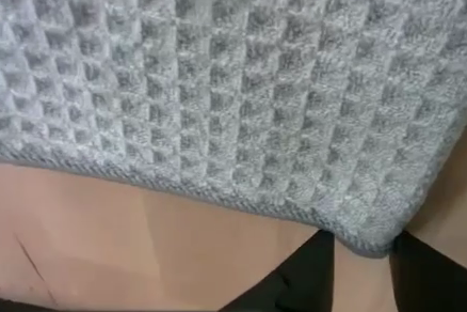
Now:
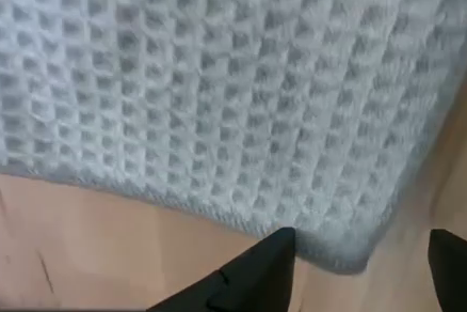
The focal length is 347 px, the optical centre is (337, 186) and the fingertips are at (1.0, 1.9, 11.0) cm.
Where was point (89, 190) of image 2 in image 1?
[63, 174]
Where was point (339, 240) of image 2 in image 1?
[361, 222]
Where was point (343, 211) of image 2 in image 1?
[365, 191]
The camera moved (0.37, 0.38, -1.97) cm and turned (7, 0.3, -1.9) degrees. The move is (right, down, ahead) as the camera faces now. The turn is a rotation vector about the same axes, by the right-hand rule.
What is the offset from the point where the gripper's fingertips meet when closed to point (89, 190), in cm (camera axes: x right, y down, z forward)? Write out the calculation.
Match in image 1: (63, 174)
Lens distortion: small
Corrected for the turn = (63, 174) rotated by (-7, -0.3, 1.9) degrees = (59, 207)
Shift in x = 59 - 89 = -30 px
Pixels from centre = 59 - 337 = -278 px
Depth = (focal length · move right - pixels from centre · move ahead) / shift = (347 · 0.37 - (-278) · (-1.97)) / (-30) = (128.39 - 547.66) / (-30) = -419.27 / (-30) = 14.0 cm
Right of the camera ≈ -10.2 cm
Down from the camera ≈ 0.2 cm
Offset = (right, down, depth) - fingertips = (-10.2, 0.2, 14.0) - (1.0, 1.9, 11.0) = (-11.2, -1.7, 3.0) cm
If I closed now, would that point be between the fingertips? no
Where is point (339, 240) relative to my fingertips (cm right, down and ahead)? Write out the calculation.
Match in image 1: (361, 222)
Lens distortion: small
Corrected for the turn = (361, 222) rotated by (-7, -0.3, 1.9) degrees = (358, 266)
Shift in y = 266 - 240 = 26 px
Pixels from centre = 266 - 186 = 80 px
Depth = (focal length · move down - pixels from centre · move ahead) / shift = (347 · 0.38 - 80 · (-1.97)) / 26 = (131.86 - (-157.6)) / 26 = 289.46 / 26 = 11.1 cm
Right of the camera = (x - centre x) · depth / focal length = (339 - 337) · 11.1 / 347 = 0.1 cm
Down from the camera = (y - centre y) · depth / focal length = (240 - 186) · 11.1 / 347 = 1.7 cm
Offset = (right, down, depth) - fingertips = (0.1, 1.7, 11.1) - (1.0, 1.9, 11.0) = (-0.9, -0.2, 0.1) cm
If I closed now, would that point be between the fingertips? yes
